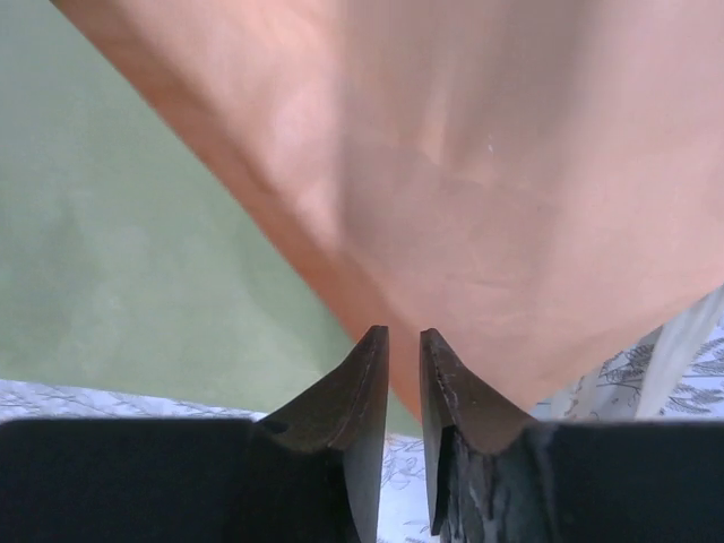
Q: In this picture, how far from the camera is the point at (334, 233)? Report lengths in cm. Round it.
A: approx. 19cm
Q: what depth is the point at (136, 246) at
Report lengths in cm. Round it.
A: approx. 21cm
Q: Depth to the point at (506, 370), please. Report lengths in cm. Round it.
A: approx. 20cm
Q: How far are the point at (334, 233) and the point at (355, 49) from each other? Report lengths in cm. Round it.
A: approx. 7cm
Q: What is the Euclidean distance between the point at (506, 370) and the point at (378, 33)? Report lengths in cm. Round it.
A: approx. 14cm
